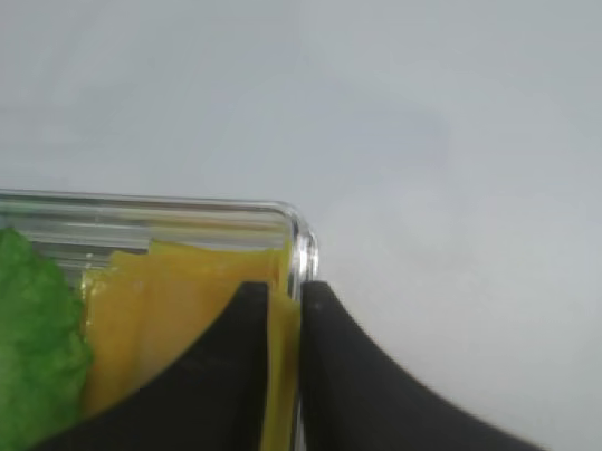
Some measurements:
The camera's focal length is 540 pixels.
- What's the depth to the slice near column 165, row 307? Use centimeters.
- The depth is 18.7 centimetres.
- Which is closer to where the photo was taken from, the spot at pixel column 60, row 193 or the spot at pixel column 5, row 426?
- Closer: the spot at pixel column 5, row 426
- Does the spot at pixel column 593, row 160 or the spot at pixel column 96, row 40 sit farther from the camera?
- The spot at pixel column 96, row 40.
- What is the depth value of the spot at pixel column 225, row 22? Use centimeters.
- Somewhere near 24.3 centimetres.
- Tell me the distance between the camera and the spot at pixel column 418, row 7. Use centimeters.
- About 22.8 centimetres.
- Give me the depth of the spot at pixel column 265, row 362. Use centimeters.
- About 11.2 centimetres from the camera.
